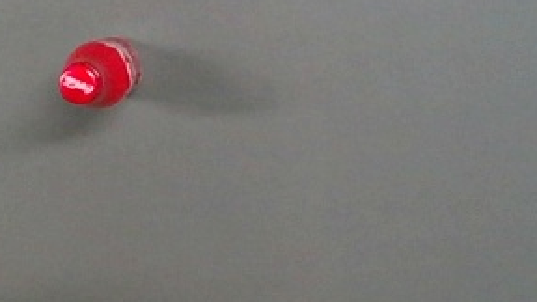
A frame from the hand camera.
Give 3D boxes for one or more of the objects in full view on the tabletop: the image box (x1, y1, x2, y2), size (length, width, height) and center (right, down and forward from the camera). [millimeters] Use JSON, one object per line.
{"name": "red bottle", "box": [58, 37, 142, 108], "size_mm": [47, 44, 157], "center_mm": [-127, -65, 560]}

